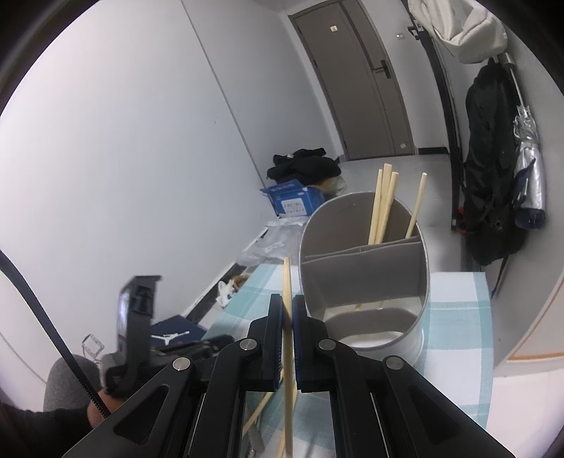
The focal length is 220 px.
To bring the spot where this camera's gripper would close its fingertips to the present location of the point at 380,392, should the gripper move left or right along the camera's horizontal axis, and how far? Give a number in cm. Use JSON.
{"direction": "right", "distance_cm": 3.2}

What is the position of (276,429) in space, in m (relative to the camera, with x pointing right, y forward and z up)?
(-0.013, 0.186, -0.217)

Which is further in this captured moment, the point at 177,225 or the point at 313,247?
the point at 177,225

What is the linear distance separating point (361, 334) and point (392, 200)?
4.77 inches

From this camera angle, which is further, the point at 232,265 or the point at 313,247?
the point at 232,265

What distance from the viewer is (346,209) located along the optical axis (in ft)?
0.645

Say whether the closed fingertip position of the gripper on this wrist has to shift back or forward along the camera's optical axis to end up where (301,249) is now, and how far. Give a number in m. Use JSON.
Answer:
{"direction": "forward", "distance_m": 0.067}

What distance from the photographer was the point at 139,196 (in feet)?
2.566

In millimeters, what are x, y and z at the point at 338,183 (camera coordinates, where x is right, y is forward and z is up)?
(404, 1678, 493)

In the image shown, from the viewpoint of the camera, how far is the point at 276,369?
0.071m

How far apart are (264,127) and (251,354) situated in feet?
5.279

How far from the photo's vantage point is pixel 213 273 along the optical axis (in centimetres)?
111.9

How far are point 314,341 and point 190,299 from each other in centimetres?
107.6

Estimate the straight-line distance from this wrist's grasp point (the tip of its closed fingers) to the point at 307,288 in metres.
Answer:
0.063

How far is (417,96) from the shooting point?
4.963 feet

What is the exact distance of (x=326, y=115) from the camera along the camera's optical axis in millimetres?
2142

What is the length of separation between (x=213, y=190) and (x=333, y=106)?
1.858 m

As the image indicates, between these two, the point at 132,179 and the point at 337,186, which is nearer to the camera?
the point at 132,179

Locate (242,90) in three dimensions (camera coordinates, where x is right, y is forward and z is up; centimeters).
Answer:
(-31.4, 120.5, 106.5)

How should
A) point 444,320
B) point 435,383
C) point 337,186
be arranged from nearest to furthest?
point 435,383, point 444,320, point 337,186

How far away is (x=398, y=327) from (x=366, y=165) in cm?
227.1

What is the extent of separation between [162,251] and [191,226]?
197mm

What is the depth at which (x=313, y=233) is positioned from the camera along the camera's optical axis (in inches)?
7.93

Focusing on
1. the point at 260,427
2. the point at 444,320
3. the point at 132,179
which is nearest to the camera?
the point at 260,427

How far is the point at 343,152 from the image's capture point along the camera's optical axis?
2.378 metres

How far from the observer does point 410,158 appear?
1877 millimetres

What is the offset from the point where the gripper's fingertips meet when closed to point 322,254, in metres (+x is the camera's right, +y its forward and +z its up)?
(0.030, 0.064, 0.027)
